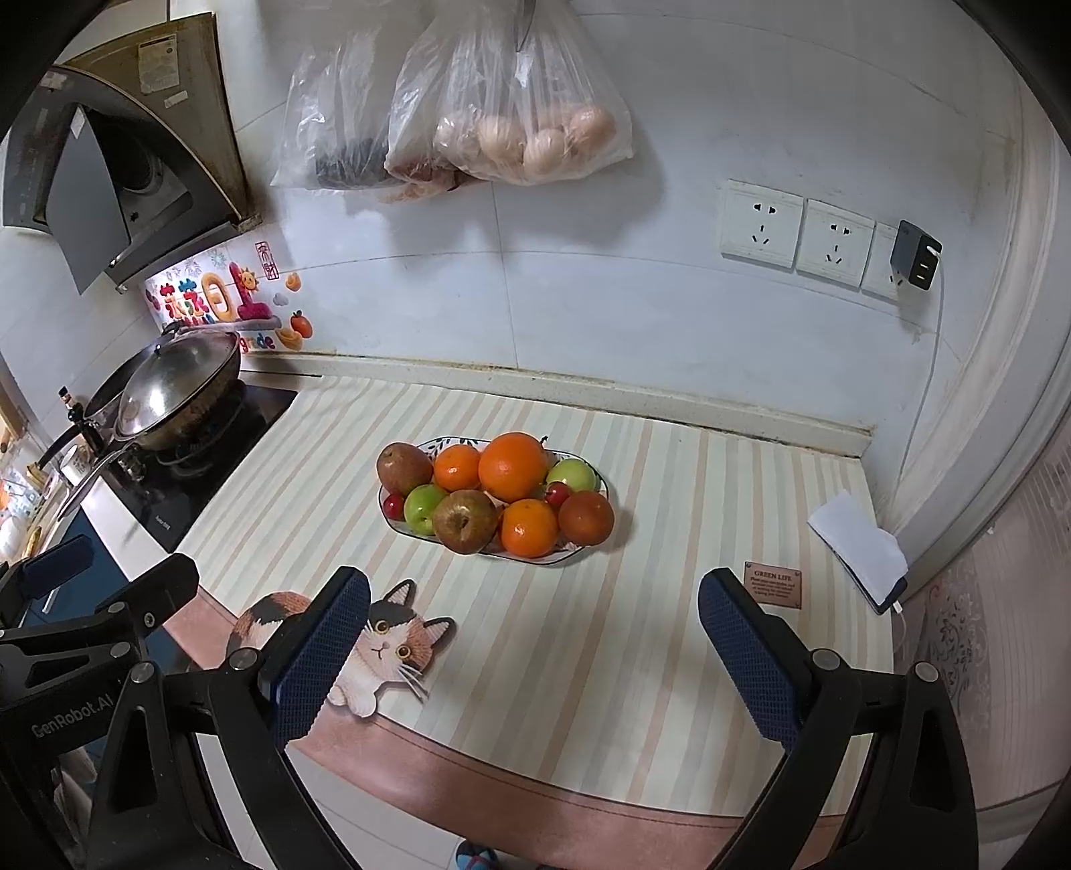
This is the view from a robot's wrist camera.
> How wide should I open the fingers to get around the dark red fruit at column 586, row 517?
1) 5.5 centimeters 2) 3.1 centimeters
1)
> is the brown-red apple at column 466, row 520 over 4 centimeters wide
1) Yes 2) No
1)
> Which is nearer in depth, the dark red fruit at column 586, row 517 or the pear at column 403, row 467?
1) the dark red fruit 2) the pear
1)
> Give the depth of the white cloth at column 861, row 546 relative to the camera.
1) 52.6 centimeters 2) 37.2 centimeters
2)
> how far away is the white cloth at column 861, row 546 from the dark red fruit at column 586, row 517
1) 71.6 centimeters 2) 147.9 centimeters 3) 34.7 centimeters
3)
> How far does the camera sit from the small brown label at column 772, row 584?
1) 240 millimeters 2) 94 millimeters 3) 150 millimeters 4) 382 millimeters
4)
